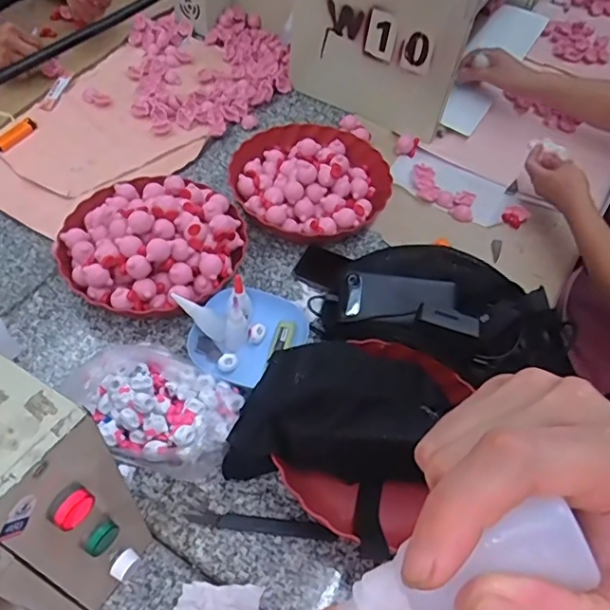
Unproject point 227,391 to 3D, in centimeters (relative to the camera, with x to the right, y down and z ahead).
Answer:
(-9.1, 10.1, 64.4)

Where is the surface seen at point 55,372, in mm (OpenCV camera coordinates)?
(-305, 82, 670)

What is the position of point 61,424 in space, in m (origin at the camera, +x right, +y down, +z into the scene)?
(-0.147, 0.072, 0.330)

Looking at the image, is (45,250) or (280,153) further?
(280,153)

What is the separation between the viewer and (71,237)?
2.389 feet

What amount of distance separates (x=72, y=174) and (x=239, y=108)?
316 mm

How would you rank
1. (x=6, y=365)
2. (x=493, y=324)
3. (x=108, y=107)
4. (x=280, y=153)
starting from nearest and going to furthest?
(x=6, y=365) < (x=493, y=324) < (x=280, y=153) < (x=108, y=107)

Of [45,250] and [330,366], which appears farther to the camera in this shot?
[45,250]

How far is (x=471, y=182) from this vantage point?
36.42 inches

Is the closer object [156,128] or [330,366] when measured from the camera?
[330,366]

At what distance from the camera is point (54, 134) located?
0.939 m

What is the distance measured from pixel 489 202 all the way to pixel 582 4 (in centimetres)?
76.7

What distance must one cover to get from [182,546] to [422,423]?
0.276 meters

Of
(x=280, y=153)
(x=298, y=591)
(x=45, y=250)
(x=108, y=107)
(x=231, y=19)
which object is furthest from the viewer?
(x=231, y=19)

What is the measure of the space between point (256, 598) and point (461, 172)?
2.364 feet

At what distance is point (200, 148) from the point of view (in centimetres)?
94.3

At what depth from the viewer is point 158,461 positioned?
60.0 cm

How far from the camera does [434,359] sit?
669mm

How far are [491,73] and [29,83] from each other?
83.2cm

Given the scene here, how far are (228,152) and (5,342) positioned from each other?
476mm

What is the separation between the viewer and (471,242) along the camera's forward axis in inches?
34.87

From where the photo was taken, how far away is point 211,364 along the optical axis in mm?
691

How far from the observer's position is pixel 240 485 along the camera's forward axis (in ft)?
1.984
